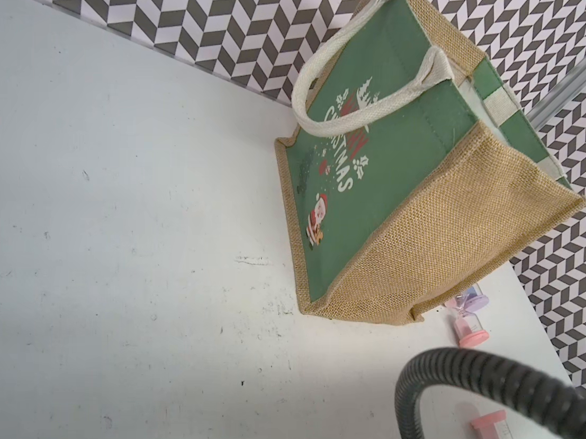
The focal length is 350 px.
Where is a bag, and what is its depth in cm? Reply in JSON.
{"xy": [422, 177], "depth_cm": 26.6}
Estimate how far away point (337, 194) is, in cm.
34.6
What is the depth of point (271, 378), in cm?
31.4
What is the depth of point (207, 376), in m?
0.283
